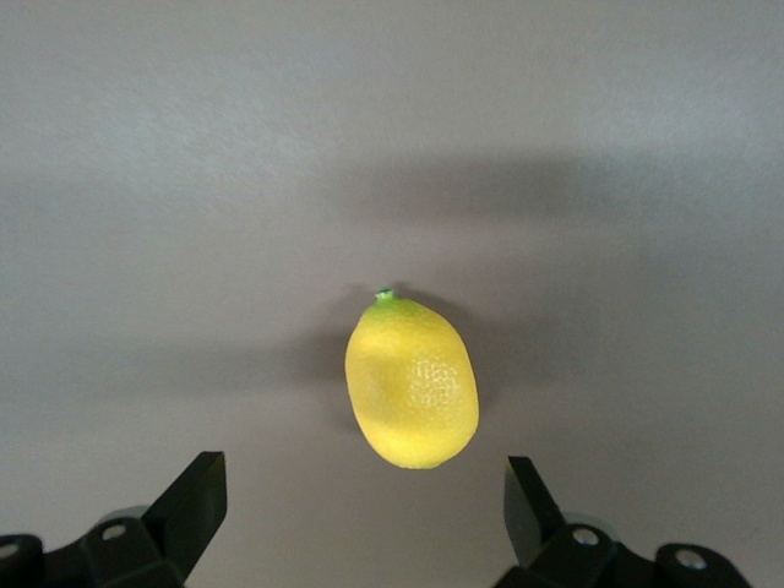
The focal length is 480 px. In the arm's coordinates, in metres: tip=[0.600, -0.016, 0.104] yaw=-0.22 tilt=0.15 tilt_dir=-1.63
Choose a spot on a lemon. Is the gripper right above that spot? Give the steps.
Lemon: pixel (409, 374)
Spot straight below the gripper: (370, 405)
Offset right in the image: about 0.018 m
Offset up in the image: about 0.016 m
Image right, in the arm's axes = (cos(yaw), sin(yaw)) = (cos(-0.22), sin(-0.22)) = (0.976, -0.218)
Image up, in the arm's axes = (-sin(yaw), cos(yaw)) = (0.218, 0.976)
Move = offset right * image right + offset up * image up = 0.018 * (0.976, -0.218) + 0.016 * (0.218, 0.976) = (0.021, 0.012) m
Goal = tip + move = (0.600, -0.016) + (0.021, 0.012) = (0.621, -0.004) m
Distance to move = sqrt(0.021^2 + 0.012^2) = 0.024 m
Lined up (within 0.02 m)? 0.024 >= 0.02, so no
